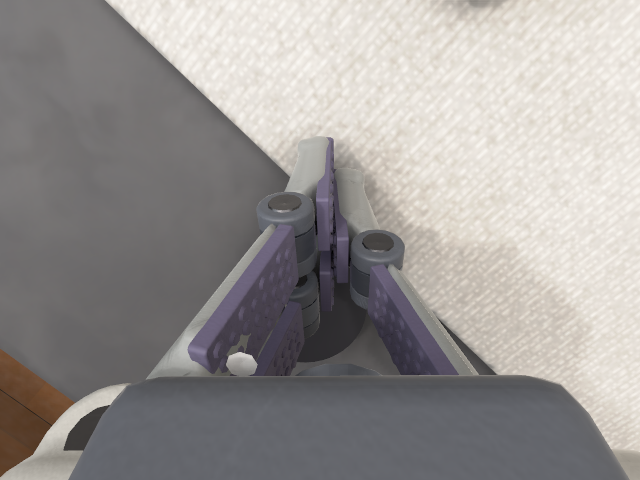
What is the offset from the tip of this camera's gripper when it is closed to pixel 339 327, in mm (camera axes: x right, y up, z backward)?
(4, -53, -30)

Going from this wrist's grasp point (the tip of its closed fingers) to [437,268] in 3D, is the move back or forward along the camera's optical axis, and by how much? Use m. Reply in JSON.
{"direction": "forward", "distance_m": 0.025}

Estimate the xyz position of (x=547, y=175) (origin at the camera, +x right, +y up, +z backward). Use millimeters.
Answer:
(93, 26, -143)

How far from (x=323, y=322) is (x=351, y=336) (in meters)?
0.015

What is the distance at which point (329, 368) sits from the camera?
2.7 centimetres

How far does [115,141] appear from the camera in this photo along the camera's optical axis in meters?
0.159

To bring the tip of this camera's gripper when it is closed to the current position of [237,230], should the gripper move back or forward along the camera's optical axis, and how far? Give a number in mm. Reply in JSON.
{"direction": "forward", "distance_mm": 36}

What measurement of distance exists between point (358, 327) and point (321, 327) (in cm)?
1.7

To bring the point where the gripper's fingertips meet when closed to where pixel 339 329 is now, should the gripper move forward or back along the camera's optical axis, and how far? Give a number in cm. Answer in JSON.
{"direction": "forward", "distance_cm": 3.1}

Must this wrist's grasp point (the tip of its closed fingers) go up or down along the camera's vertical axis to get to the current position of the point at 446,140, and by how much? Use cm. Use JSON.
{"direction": "up", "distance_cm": 2.8}

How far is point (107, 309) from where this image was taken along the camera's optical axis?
0.184 metres

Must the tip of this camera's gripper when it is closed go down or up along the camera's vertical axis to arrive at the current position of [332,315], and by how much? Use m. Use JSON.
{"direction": "down", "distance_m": 0.047}

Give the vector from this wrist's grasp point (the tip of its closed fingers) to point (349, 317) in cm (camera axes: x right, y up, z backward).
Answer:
(0.9, -4.8, -2.9)

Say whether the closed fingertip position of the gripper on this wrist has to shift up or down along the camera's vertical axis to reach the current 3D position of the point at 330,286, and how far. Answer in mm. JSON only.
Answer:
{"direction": "down", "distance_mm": 27}

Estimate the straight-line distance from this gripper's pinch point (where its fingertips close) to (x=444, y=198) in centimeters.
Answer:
5.1

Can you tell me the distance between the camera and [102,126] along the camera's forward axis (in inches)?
6.19

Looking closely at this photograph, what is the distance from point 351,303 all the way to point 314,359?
0.035 meters

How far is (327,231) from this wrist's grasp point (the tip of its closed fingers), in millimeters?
34

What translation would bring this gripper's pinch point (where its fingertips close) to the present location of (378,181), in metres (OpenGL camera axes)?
(0.020, 0.013, -0.016)

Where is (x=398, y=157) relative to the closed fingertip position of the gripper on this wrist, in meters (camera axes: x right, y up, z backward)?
(0.028, 0.022, -0.012)
